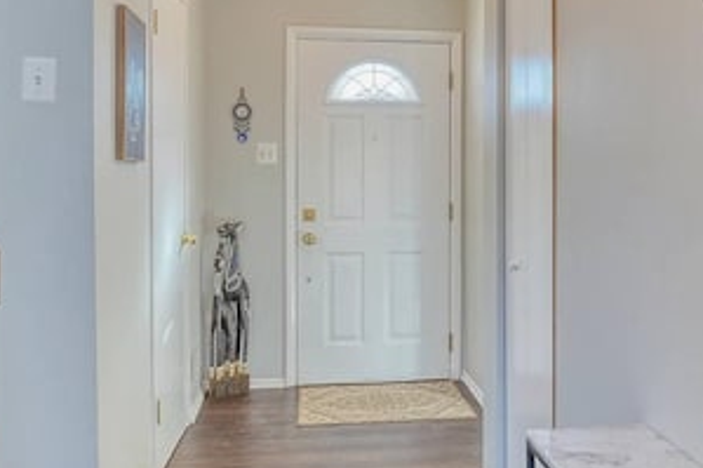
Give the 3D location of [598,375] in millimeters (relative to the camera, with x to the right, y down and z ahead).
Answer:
(606, 342, 1634)

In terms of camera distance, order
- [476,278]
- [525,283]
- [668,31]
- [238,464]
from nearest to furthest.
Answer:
[668,31] → [525,283] → [238,464] → [476,278]

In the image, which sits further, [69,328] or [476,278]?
[476,278]

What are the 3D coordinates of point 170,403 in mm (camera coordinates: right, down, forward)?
(-786, 747, 3188)

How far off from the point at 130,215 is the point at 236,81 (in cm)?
178

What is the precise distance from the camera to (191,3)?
3.61 m

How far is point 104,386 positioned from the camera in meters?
2.18

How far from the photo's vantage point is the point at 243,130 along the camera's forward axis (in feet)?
13.4

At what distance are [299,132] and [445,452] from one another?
6.53ft

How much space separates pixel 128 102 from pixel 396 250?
7.08 feet

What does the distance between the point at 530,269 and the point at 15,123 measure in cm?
160

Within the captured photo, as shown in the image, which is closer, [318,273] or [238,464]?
[238,464]

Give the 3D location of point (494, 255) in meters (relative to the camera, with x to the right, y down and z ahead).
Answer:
(0.55, 0.08, 2.57)

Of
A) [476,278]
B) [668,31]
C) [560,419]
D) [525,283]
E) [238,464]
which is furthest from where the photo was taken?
[476,278]

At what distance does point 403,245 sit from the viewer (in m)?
4.17

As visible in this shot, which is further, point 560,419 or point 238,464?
point 238,464

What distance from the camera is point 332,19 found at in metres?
4.06

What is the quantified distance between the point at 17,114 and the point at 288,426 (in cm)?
207

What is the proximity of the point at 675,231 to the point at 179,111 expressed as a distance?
259cm

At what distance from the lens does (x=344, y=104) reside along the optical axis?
409cm

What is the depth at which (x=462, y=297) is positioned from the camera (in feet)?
13.9

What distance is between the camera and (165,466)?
3078mm

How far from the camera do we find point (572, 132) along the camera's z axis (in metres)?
1.77
